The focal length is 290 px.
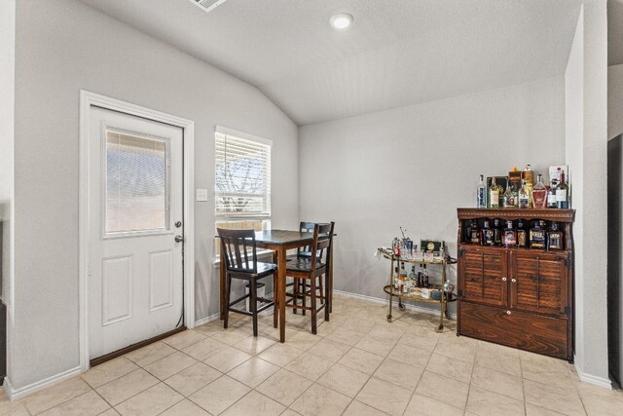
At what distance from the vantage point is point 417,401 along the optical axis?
1829mm

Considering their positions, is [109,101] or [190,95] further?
[190,95]

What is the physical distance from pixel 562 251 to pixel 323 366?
7.08 ft

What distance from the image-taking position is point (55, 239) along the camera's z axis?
6.66 ft

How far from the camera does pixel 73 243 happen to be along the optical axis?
211 centimetres

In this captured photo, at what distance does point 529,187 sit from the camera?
2660 mm

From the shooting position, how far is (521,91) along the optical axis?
2881 millimetres

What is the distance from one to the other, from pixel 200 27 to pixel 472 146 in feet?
9.52

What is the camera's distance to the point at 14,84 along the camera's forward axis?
1.84 m

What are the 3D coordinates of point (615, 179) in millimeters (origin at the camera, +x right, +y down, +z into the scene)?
(2252, -209, 2135)

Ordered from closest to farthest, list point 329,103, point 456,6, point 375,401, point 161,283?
point 375,401, point 456,6, point 161,283, point 329,103

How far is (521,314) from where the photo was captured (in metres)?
2.50

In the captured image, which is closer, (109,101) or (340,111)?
(109,101)

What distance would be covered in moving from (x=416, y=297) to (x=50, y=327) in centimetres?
308

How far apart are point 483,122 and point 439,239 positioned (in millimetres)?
1338

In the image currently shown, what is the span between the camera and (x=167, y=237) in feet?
9.06

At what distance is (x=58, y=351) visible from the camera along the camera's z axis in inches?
80.0

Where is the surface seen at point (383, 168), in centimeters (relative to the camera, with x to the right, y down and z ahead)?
(91, -51, 369)

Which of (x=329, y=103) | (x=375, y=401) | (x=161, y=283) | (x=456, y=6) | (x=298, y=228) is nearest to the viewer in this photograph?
(x=375, y=401)

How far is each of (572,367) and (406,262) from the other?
153cm

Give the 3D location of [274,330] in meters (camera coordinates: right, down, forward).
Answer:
(-0.37, 1.21, 2.85)

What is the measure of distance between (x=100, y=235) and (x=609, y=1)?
419 cm

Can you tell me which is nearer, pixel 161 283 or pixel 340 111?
pixel 161 283
